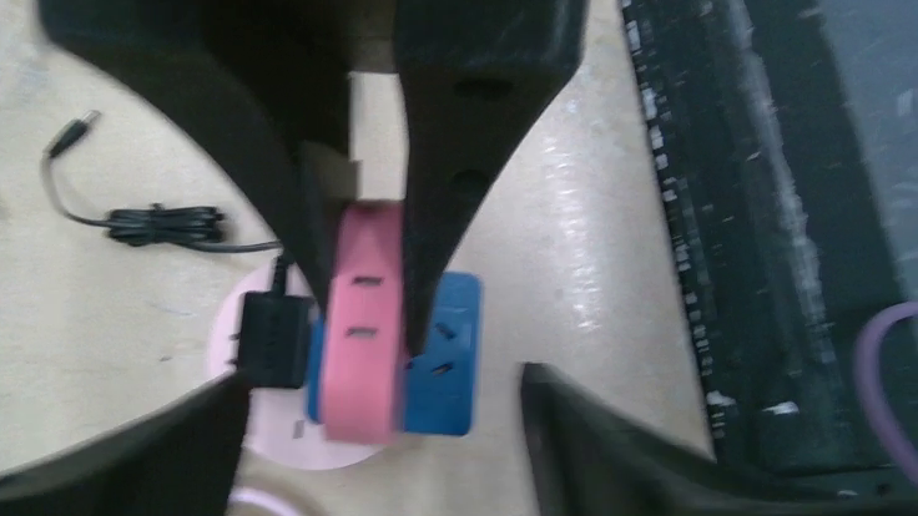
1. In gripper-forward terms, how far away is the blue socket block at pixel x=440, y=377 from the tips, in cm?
2.0 cm more.
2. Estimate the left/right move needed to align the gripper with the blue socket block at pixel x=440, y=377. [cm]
For the blue socket block at pixel x=440, y=377: 1.5 cm right.
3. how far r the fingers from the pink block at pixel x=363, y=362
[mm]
It's 24 mm.
